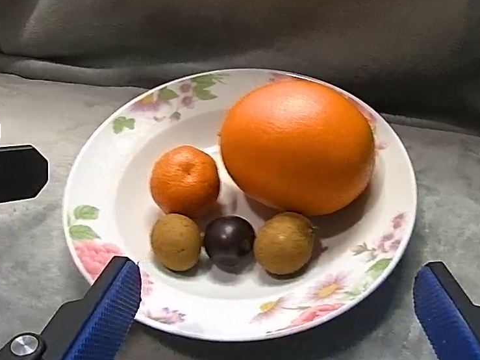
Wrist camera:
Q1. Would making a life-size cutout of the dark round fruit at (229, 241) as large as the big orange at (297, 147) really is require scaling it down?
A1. no

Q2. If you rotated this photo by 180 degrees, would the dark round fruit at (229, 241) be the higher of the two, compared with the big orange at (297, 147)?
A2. yes

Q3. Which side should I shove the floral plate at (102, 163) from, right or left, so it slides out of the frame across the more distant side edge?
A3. left

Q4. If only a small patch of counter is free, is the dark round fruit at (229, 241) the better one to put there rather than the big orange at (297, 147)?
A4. yes

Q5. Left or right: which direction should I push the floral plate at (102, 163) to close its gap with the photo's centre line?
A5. right

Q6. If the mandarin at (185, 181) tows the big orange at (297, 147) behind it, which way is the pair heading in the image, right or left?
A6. left

